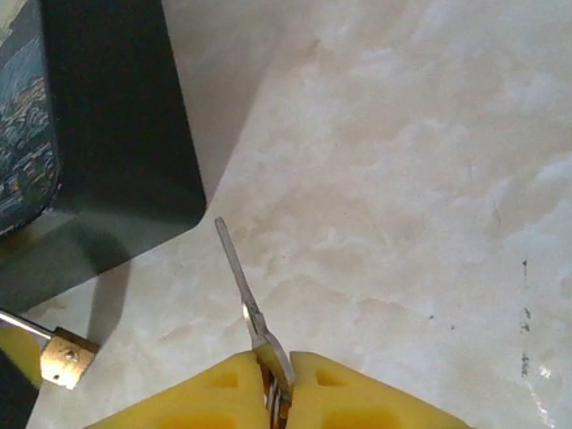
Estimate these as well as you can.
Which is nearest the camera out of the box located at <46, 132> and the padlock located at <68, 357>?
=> The box.
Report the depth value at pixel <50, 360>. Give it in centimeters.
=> ~27 centimetres.
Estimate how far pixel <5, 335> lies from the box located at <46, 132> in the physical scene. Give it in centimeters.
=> ~10 centimetres.
